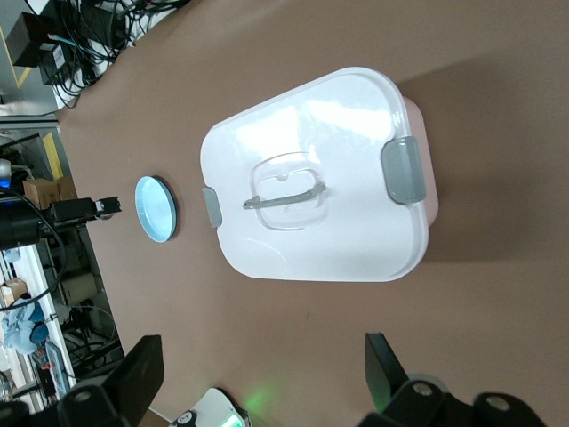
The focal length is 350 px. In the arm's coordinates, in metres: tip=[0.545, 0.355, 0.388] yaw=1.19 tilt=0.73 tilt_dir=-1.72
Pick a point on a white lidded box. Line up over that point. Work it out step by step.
White lidded box: pixel (312, 196)
Spot straight below the gripper: (469, 197)
Gap right in the picture ≈ -0.136 m
Gap up in the picture ≈ 0.012 m
Picture right, in the arm's axes = (cos(yaw), sin(yaw)) = (cos(1.19), sin(1.19)) = (0.372, 0.928)
Picture up, in the arm's axes = (-sin(yaw), cos(yaw)) = (-0.928, 0.372)
Move = gap right · picture right + gap up · picture up = -0.136 · (0.372, 0.928) + 0.012 · (-0.928, 0.372) = (-0.062, -0.122) m
Goal = tip + move = (0.545, 0.355) + (-0.062, -0.122) = (0.483, 0.233) m
Length of the move = √((-0.062)² + (-0.122)²) = 0.137 m
Lined up before the move (within 0.02 m)? 0.137 ≥ 0.02, so no
